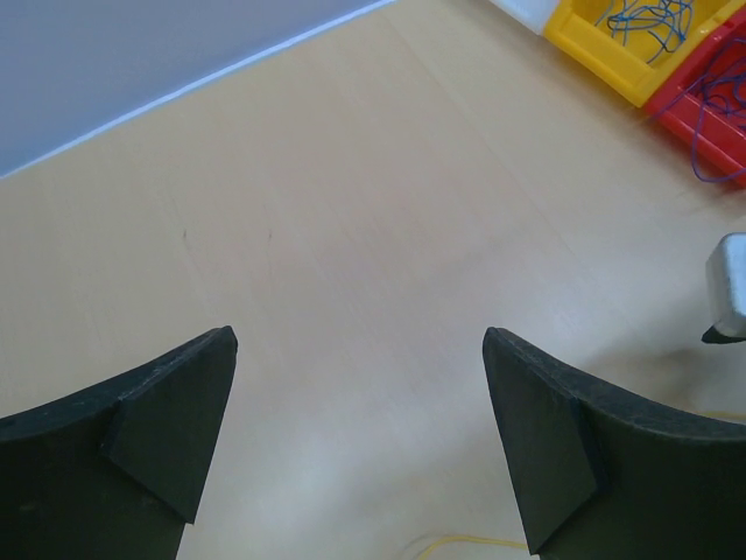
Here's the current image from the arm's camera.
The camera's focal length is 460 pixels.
### side-to-side offset of the yellow bin at <620, 64> from fingertips
Give it in m. Return JSON. Use signs: + is left.
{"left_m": -0.217}

### At what distance from the camera does the yellow bin at <620, 64> appear? Give it in m. Return JSON.
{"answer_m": 0.388}

